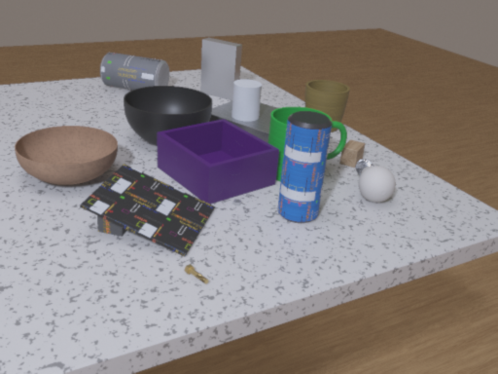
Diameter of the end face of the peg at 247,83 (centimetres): 4.6
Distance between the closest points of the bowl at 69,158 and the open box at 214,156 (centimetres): 5.7
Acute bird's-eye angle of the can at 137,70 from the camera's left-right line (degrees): 16
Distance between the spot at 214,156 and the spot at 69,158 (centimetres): 21.1
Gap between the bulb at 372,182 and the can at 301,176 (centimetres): 7.3
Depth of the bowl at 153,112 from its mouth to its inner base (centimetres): 6.6
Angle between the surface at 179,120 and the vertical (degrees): 2
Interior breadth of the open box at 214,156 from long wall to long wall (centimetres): 10.4
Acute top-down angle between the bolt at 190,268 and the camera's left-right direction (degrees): 45
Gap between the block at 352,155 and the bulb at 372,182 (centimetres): 4.5
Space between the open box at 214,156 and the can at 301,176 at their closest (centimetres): 5.3
